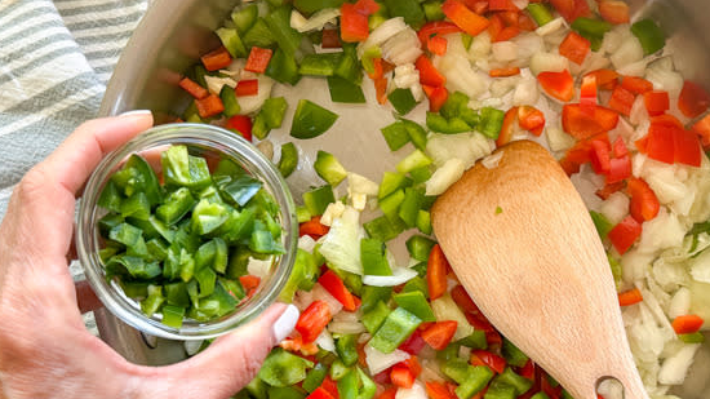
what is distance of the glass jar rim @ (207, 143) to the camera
15.2 in

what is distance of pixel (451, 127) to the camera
17.4 in

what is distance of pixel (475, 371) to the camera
17.1 in

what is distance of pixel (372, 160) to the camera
17.8 in

